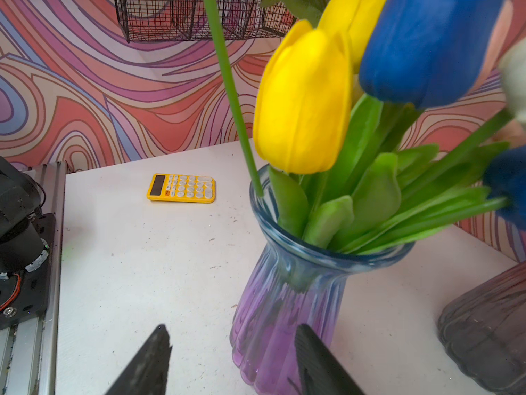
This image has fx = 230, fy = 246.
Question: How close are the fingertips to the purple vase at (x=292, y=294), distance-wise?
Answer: 8.9 cm

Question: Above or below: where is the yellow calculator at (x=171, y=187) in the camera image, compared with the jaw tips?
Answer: above

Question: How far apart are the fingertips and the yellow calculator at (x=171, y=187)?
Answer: 43.8 cm

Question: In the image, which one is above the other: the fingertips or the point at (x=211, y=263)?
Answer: the point at (x=211, y=263)

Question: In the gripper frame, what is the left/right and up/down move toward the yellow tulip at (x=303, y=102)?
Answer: right: 2.2 cm / up: 8.2 cm

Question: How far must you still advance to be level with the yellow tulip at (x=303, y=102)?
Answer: 1.6 cm

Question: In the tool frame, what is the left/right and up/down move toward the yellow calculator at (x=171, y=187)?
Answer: left: 13.3 cm / down: 10.9 cm

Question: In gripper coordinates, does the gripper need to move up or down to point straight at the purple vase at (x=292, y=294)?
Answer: down

